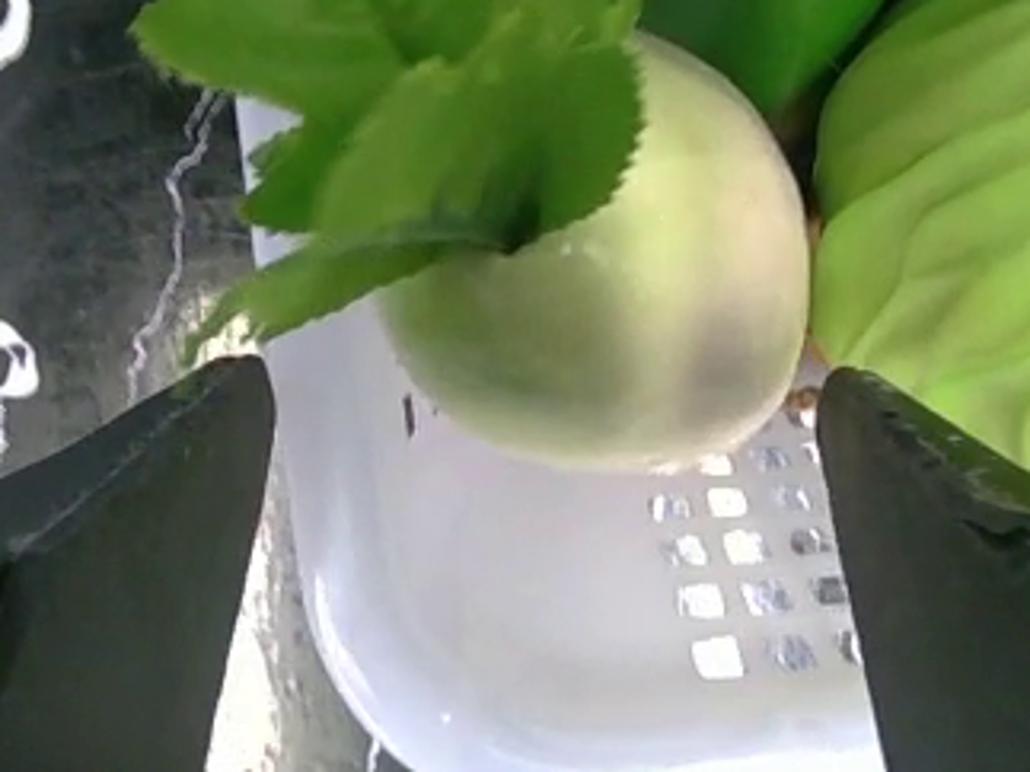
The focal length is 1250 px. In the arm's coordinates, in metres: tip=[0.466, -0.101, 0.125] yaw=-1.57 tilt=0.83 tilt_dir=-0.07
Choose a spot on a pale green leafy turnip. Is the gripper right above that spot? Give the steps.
Pale green leafy turnip: pixel (607, 282)
Spot straight below the gripper: (546, 405)
Error right in the image ≈ 0.005 m
Error up in the image ≈ 0.016 m
Image right, in the arm's axes = (cos(yaw), sin(yaw)) = (cos(-1.57), sin(-1.57)) = (0.001, -1.000)
Image up, in the arm's axes = (-sin(yaw), cos(yaw)) = (1.000, 0.001)
Move = error right * image right + error up * image up = 0.005 * (0.001, -1.000) + 0.016 * (1.000, 0.001) = (0.016, -0.005) m
New position = tip + move = (0.466, -0.101) + (0.016, -0.005) = (0.482, -0.106) m
Length of the move = sqrt(0.016^2 + (-0.005)^2) = 0.017 m
Lined up (within 0.02 m)? 0.017 < 0.02, so yes
